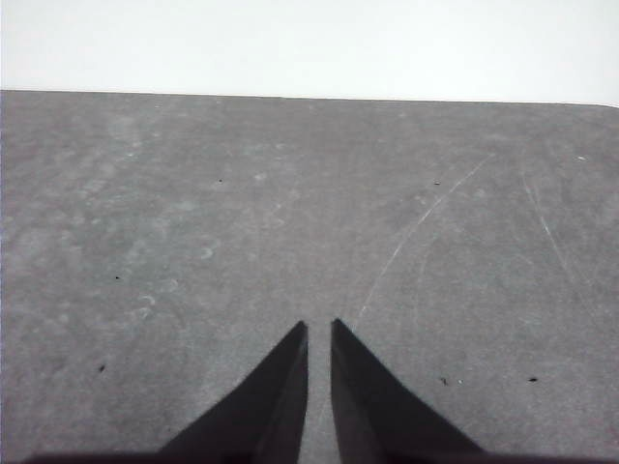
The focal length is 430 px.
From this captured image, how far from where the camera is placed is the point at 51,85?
26.34 inches

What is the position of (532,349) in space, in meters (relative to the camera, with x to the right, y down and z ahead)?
(0.135, 0.074, 0.274)

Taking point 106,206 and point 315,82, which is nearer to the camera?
point 106,206

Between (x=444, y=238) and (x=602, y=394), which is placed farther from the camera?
(x=444, y=238)

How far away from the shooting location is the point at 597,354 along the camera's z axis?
0.894 feet

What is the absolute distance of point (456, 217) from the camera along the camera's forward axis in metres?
0.405

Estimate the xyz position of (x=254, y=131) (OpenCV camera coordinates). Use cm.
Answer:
(-8.1, -12.8, 56.5)

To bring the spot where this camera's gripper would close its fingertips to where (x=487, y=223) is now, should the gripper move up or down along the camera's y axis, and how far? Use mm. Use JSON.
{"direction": "up", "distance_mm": 36}

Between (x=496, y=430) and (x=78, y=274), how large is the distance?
290mm

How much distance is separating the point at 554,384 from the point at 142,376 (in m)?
0.235

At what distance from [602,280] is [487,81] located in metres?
0.428

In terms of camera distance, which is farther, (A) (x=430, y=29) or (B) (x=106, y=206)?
(A) (x=430, y=29)

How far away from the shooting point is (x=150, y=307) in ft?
0.958

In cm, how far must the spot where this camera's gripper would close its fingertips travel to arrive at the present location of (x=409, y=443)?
5.7

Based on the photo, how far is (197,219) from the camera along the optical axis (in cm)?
38.5

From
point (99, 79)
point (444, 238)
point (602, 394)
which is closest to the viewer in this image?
point (602, 394)

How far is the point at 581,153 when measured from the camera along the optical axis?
54.3 cm

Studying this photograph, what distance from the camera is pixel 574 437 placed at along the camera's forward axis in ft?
0.738

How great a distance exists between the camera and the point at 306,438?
219 millimetres

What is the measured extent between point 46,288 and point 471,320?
291 millimetres

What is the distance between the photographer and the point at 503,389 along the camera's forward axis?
9.79 inches

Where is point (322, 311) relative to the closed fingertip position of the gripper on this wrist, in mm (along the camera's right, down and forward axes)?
(3, 25, 171)

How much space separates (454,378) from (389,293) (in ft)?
0.253

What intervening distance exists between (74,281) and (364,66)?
506 millimetres

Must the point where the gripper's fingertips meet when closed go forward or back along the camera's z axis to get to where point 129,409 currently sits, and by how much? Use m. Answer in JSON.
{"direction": "forward", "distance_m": 0.106}

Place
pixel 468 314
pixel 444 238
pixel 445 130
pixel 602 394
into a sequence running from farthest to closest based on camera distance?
pixel 445 130 > pixel 444 238 > pixel 468 314 > pixel 602 394

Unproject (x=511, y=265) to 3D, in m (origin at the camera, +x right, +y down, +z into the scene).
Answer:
(0.153, 0.027, 0.346)
